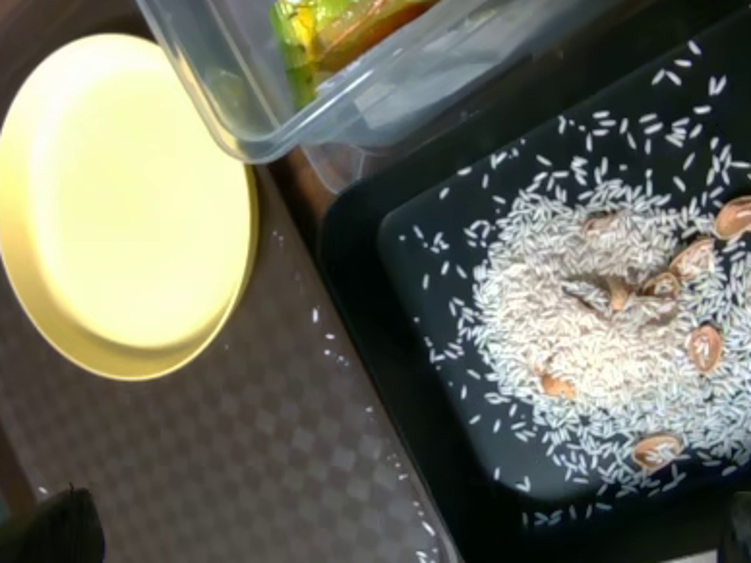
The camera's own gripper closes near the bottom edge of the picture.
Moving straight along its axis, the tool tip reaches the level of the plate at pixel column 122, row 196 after 28.0 centimeters.
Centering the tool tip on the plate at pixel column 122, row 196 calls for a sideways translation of 16.1 centimeters to the left.
